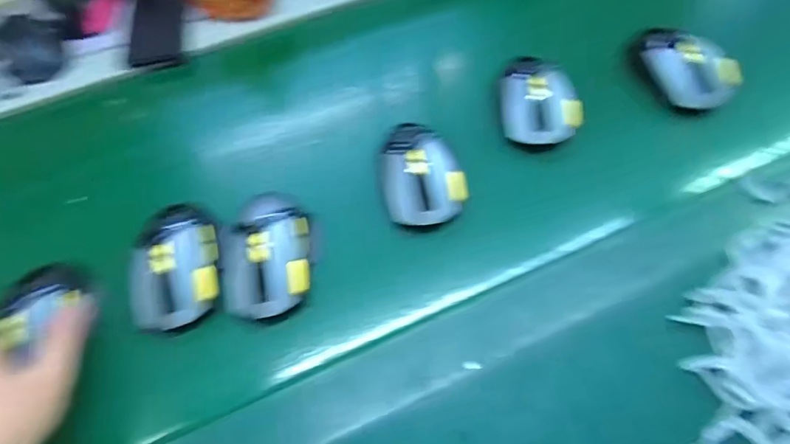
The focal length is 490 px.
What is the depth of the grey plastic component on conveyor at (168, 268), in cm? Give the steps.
Endpoints: (174, 204), (173, 331)
Physical size ~ 10.4 cm
Apparent size = sqrt((174 - 173)**2 + (331 - 204)**2) = 127 px
Depth = focal length * physical size / apparent size = 490 * 10.4 / 127 = 40.1 cm
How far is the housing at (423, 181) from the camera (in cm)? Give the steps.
Endpoints: (423, 125), (423, 227)
Physical size ~ 9.2 cm
Apparent size = 227 - 125 = 102 px
Depth = focal length * physical size / apparent size = 490 * 9.2 / 102 = 44.2 cm
